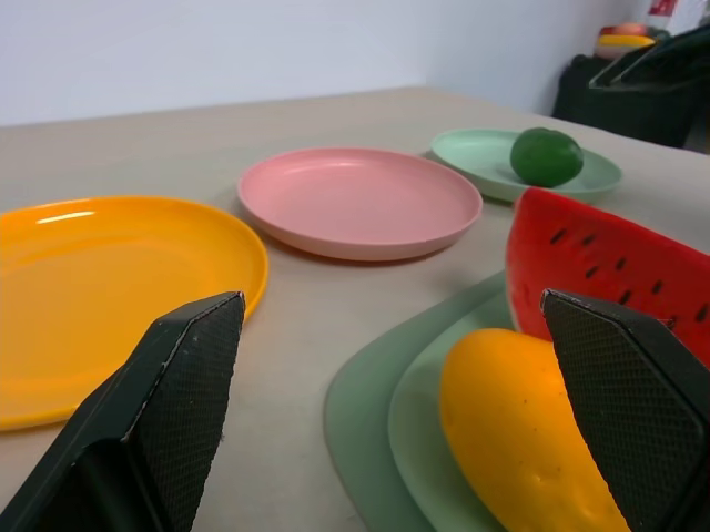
Which is closest to the camera between the round dark-green lime at (545, 156) and the mint plate at (488, 160)? Reply in plain English.
=> The round dark-green lime.
Next, the distance between the spot at (172, 513) and the mint plate at (488, 160). In centimeters, please. Roughly is fine. Reply in plain English.
=> approx 48 centimetres
Guess how far the spot at (540, 510) is from the lens. In centimeters, please. Roughly is fine. Reply in plain English.
=> That's 11 centimetres.
